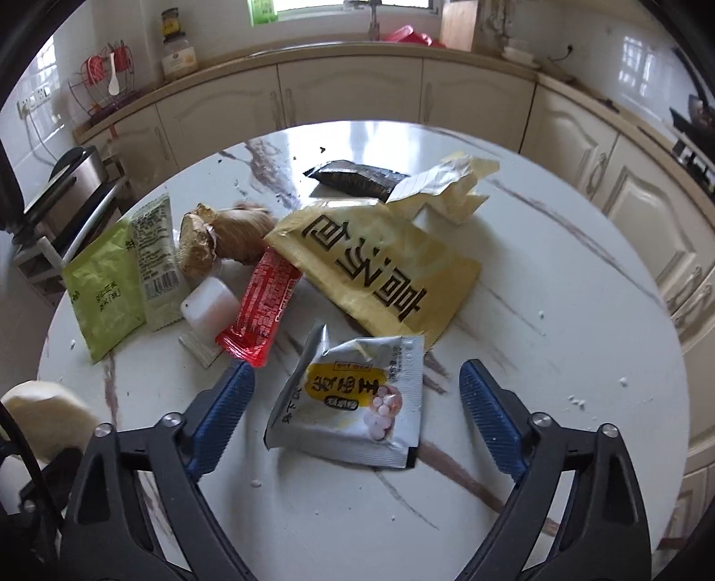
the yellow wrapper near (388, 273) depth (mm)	140
